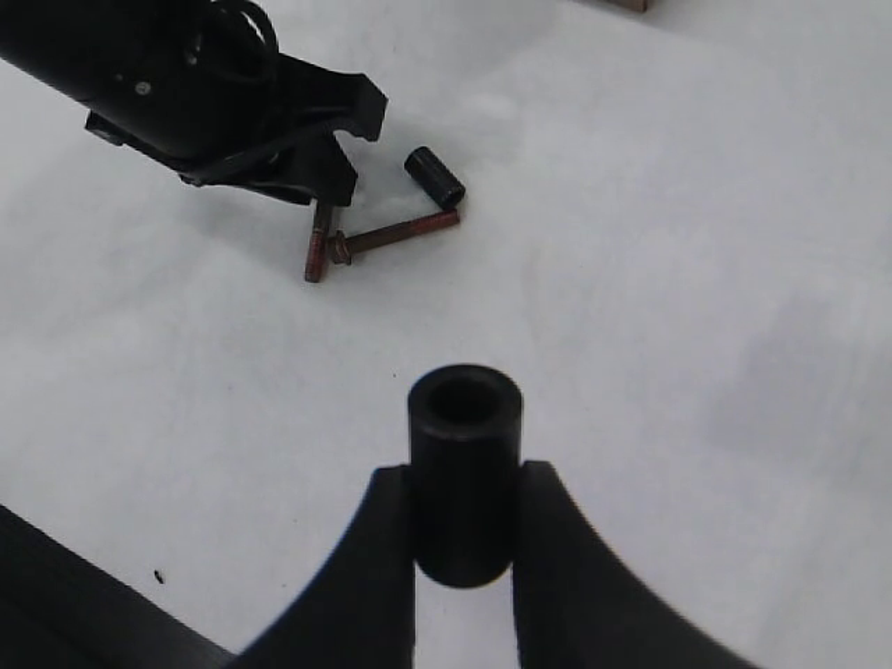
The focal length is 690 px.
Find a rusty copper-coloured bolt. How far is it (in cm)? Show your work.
Pixel: (342, 247)
Opposite edges: (329, 251), (448, 228)
Apparent size = √((448 − 329)² + (251 − 228)²) = 121 px
True size ≈ 6.7 cm
Depth = focal length × true size / apparent size = 690 × 6.7 / 121 = 38.2 cm
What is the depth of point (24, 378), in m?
0.415
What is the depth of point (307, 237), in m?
0.398
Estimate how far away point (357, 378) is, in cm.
37.3
